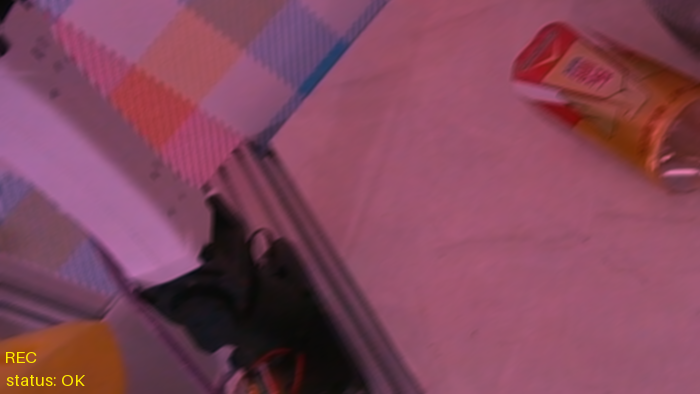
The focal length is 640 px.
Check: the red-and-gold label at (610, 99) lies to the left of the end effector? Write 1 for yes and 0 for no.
0
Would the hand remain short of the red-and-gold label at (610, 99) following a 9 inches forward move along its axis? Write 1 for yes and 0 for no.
1
